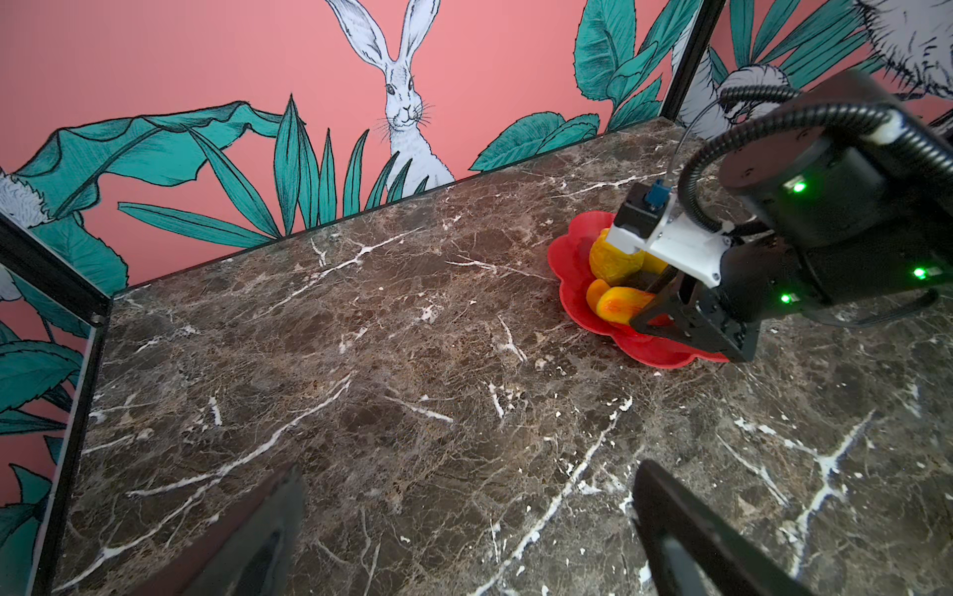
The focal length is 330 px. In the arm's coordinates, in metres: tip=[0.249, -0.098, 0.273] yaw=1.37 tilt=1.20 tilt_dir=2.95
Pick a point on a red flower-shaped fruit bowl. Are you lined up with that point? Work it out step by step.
Red flower-shaped fruit bowl: at (660, 352)
Going straight down, the gripper lands at: (477, 569)
Offset right in the image ≈ 0.210 m
Offset up in the image ≈ 0.172 m
Image right, in the arm's axes = (cos(yaw), sin(yaw)) = (cos(1.37), sin(1.37)) = (0.199, 0.980)
Image up, in the arm's axes = (-sin(yaw), cos(yaw)) = (-0.980, 0.199)
Move = offset right · image right + offset up · image up = 0.210 · (0.199, 0.980) + 0.172 · (-0.980, 0.199) = (-0.127, 0.240) m
Target = tip + move = (0.249, -0.098) + (-0.127, 0.240) = (0.122, 0.142) m
Length of the move = √((-0.127)² + 0.240²) = 0.272 m
Lined up (within 0.02 m)? 0.272 ≥ 0.02, so no
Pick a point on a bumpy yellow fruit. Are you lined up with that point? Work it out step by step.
Bumpy yellow fruit: at (613, 265)
Going straight down, the gripper lands at: (477, 569)
Offset right in the image ≈ 0.165 m
Offset up in the image ≈ 0.249 m
Image right, in the arm's axes = (cos(yaw), sin(yaw)) = (cos(1.37), sin(1.37)) = (0.199, 0.980)
Image up, in the arm's axes = (-sin(yaw), cos(yaw)) = (-0.980, 0.199)
Move = offset right · image right + offset up · image up = 0.165 · (0.199, 0.980) + 0.249 · (-0.980, 0.199) = (-0.211, 0.211) m
Target = tip + move = (0.249, -0.098) + (-0.211, 0.211) = (0.038, 0.113) m
Length of the move = √((-0.211)² + 0.211²) = 0.298 m
Lined up (within 0.02 m)? 0.298 ≥ 0.02, so no
